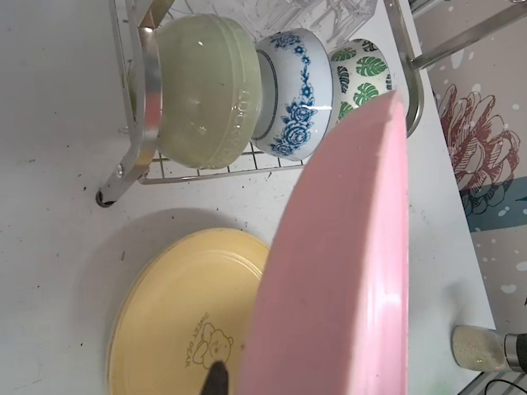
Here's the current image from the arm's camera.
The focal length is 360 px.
To push the tan-yellow plate at pixel (175, 320) off the farther of the photo's left and right edges, which side of it do I poke, right or left?
A: left
B: right
A: left
When adding a border on one side to centre the leaf-print bowl at pixel (359, 78), which side is left without a border, left or right?
A: left
B: right
A: left
Between saying the tan-yellow plate at pixel (175, 320) is on the photo's right and saying it is on the photo's left, which is accurate, the first or the second?
A: the first
B: the second
B: the second
